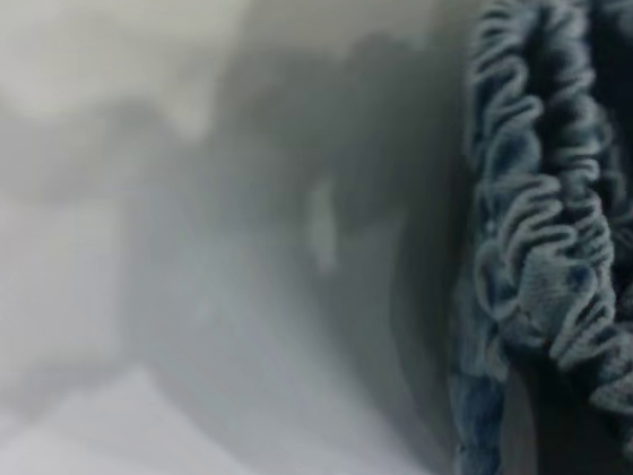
What's the camera's distance to the spot at column 139, row 282, in cm?
Answer:
13.9
What's the distance to the spot at column 562, row 431 from the camera position, in cm?
Answer:
9.8
Is the spot at column 83, row 407 further back in the scene than the spot at column 277, row 363?
Answer:
No.
what depth is the spot at column 625, row 421 at
Use cm.
Answer:
10.6
